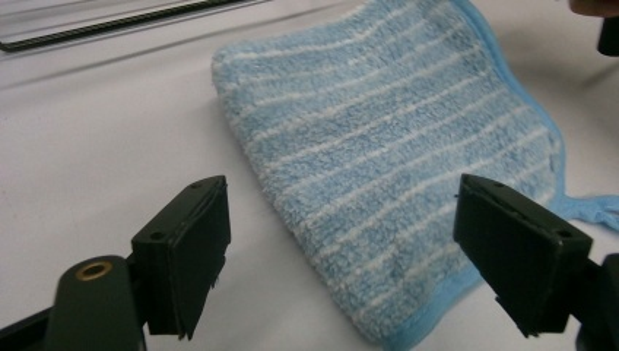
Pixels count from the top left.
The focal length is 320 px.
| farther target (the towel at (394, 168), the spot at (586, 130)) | the spot at (586, 130) |
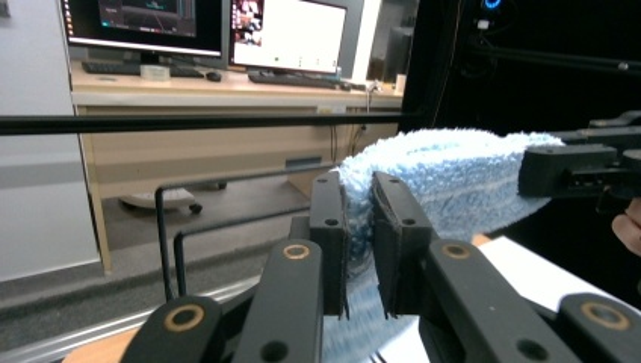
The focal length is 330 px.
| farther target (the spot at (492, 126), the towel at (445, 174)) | the spot at (492, 126) |
